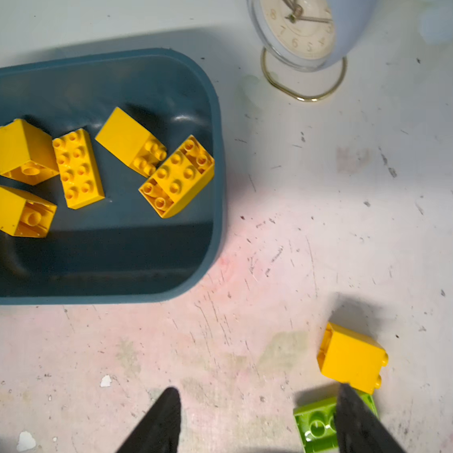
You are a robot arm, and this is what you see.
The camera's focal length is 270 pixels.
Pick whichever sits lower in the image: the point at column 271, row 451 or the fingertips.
the point at column 271, row 451
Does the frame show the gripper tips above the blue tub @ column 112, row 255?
no
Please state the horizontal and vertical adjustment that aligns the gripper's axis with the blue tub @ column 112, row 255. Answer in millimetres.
left by 129 millimeters, down by 35 millimeters
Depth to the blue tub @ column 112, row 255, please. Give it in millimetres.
254 millimeters
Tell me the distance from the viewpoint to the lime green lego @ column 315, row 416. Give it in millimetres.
219 millimeters
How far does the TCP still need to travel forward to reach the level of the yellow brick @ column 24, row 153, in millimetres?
184 millimeters
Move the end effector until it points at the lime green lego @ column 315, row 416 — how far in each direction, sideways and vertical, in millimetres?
right by 52 millimeters, down by 127 millimeters
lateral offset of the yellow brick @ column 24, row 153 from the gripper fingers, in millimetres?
left by 196 millimeters
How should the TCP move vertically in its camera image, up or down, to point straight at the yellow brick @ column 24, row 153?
up
